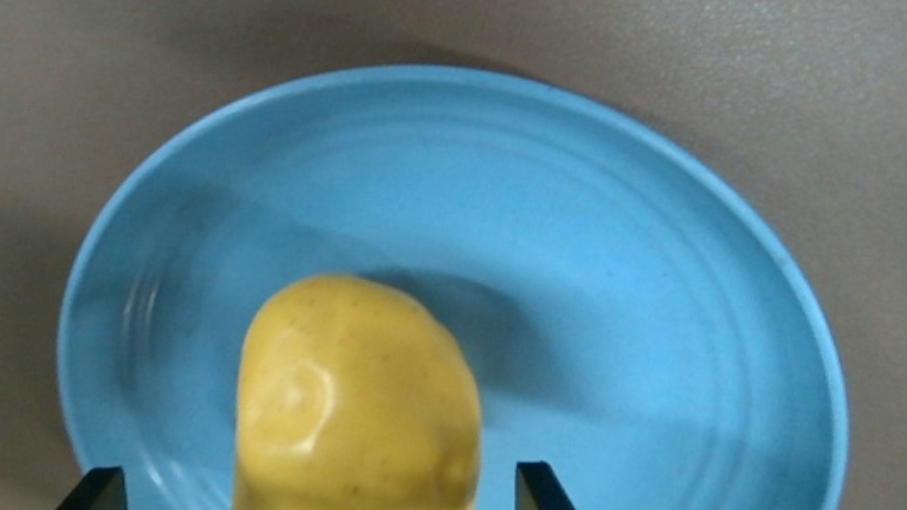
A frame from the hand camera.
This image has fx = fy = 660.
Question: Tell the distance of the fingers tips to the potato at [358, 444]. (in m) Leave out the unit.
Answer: 0.037

